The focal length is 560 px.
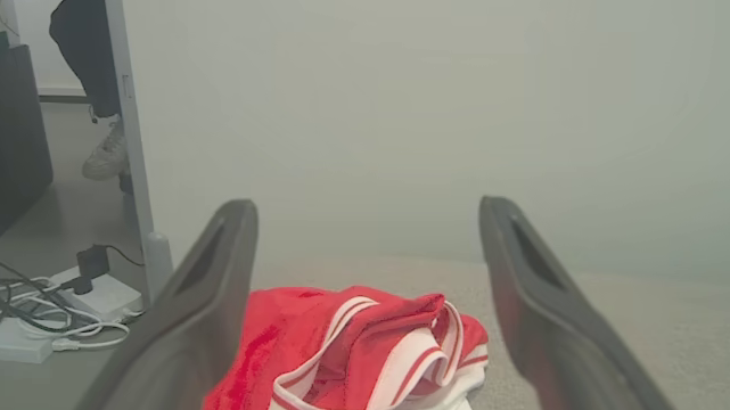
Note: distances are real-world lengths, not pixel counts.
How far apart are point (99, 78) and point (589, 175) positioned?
127.8cm

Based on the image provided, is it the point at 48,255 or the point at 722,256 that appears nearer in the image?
the point at 722,256

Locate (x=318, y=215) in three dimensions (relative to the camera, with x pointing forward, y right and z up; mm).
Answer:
(888, -74, -16)

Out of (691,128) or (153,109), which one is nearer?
(691,128)

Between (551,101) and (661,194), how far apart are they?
20.4 cm

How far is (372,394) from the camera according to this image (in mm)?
309

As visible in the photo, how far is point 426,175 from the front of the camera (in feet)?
2.723

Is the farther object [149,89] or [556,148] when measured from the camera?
[149,89]

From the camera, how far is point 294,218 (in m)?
0.898

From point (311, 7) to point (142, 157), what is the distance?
36.8 centimetres

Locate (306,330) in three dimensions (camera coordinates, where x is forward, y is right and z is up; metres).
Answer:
(0.342, -0.035, -0.075)

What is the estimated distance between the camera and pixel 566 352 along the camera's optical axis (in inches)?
2.88

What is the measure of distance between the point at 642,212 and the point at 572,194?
102mm

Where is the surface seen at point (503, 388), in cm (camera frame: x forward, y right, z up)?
(38.7, 9.5, -12.6)

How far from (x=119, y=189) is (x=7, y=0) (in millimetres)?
2084

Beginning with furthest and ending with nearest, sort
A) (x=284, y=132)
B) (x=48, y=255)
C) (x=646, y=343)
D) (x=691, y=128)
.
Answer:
(x=48, y=255) > (x=284, y=132) > (x=691, y=128) > (x=646, y=343)

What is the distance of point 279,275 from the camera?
58.8 cm

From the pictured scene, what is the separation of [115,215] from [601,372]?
1811mm

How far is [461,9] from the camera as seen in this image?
732 millimetres

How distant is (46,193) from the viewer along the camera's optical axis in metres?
1.873

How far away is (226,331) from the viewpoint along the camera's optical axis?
0.085m

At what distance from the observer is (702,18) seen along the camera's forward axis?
67.9 centimetres

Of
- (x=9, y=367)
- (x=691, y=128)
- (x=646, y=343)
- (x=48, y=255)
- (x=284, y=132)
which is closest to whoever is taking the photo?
(x=646, y=343)
